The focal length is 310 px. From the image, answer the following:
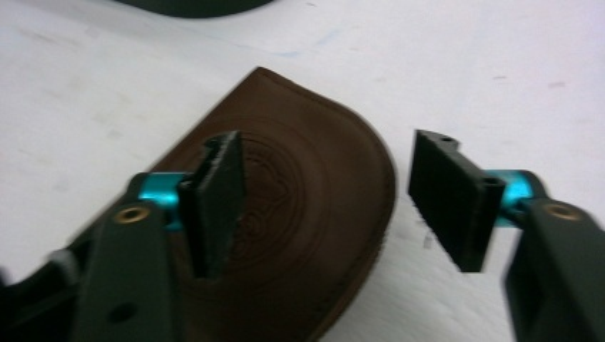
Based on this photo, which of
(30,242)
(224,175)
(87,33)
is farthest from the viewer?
(87,33)

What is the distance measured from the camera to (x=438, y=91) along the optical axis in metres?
0.152

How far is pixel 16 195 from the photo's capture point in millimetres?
140

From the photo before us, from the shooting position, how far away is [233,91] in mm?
152

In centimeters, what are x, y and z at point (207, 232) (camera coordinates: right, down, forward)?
(-2.4, 1.5, 7.8)

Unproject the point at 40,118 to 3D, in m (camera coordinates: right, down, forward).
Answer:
(-0.134, -0.027, 0.158)

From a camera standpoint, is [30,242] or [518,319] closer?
[518,319]

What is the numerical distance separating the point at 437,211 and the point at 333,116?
65 mm

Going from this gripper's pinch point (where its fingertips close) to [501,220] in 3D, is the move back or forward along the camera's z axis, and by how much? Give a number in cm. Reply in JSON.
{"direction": "back", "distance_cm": 3.2}

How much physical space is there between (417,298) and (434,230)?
1.41 inches

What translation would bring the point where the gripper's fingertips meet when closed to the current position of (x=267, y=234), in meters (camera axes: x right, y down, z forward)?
(-0.021, 0.015, 0.001)

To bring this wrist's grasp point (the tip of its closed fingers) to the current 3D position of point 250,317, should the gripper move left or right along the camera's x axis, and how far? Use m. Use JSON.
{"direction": "left", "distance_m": 0.026}

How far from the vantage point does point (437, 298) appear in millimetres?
113

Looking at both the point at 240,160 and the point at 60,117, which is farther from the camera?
the point at 60,117

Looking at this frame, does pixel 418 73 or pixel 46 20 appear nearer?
pixel 418 73

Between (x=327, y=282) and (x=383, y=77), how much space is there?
10.6 cm

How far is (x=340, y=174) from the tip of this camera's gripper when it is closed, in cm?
1.3

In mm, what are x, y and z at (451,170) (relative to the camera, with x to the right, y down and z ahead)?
(40, 0, 83)

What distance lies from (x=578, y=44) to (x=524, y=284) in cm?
15.8

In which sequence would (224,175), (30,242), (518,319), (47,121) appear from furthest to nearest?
(47,121), (30,242), (224,175), (518,319)

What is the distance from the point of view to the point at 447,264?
11.8 centimetres

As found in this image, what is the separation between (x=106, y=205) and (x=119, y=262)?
0.091 metres

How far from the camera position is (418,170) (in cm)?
10.0

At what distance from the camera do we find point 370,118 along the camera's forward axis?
14.7 cm

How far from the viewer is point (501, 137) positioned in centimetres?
13.9

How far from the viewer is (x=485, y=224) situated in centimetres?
7.5

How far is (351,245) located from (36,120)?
0.170 metres
